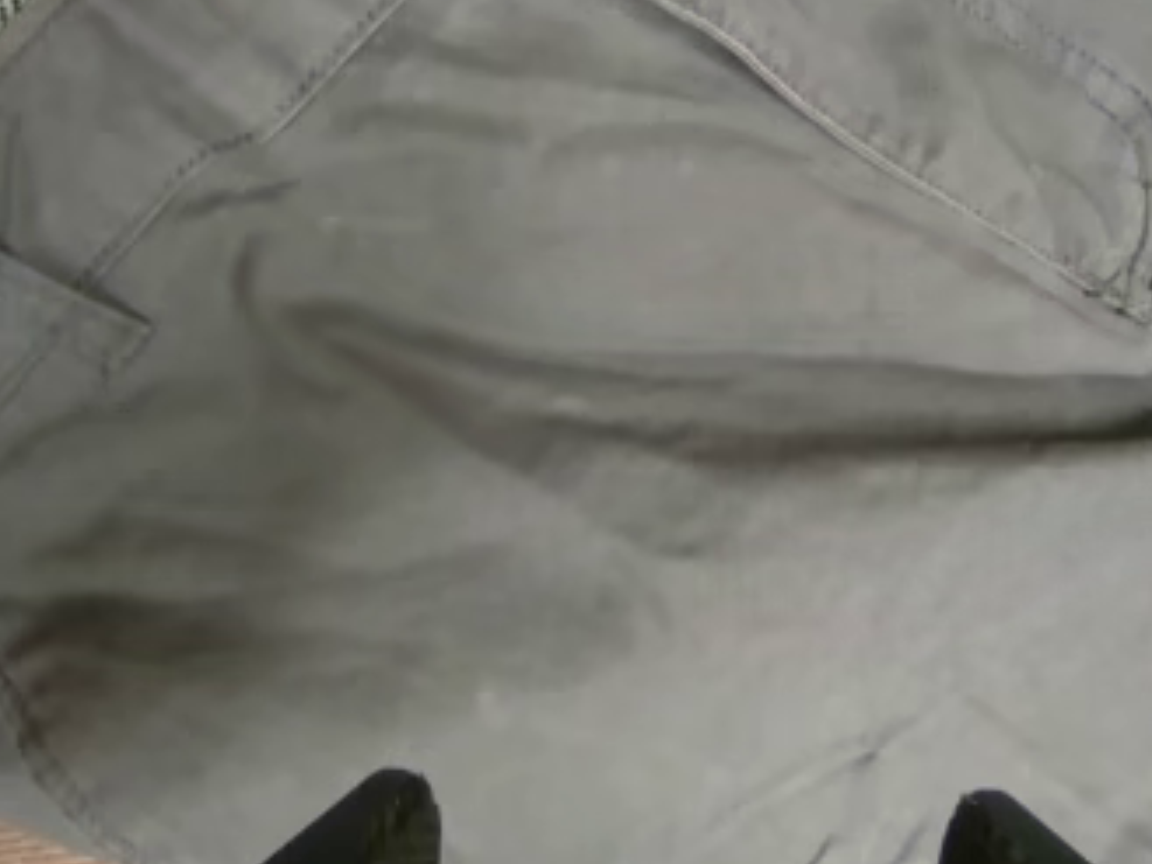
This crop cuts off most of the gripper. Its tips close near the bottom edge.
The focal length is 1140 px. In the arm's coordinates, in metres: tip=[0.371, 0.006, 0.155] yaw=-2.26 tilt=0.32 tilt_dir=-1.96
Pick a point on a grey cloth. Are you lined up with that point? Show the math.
Grey cloth: pixel (579, 334)
Going straight down, the gripper lands at: (460, 326)
Gap right in the image ≈ 0.025 m
Gap up in the image ≈ -0.004 m
Image right, in the arm's axes = (cos(yaw), sin(yaw)) = (cos(-2.26), sin(-2.26)) = (-0.636, -0.772)
Image up, in the arm's axes = (-sin(yaw), cos(yaw)) = (0.772, -0.636)
Move = gap right × image right + gap up × image up = 0.025 × (-0.636, -0.772) + (-0.004) × (0.772, -0.636) = (-0.019, -0.017) m
Goal = tip + move = (0.371, 0.006) + (-0.019, -0.017) = (0.352, -0.011) m
Length of the move = √((-0.019)² + (-0.017)²) = 0.025 m
Lined up (within 0.02 m)? 0.025 ≥ 0.02, so no
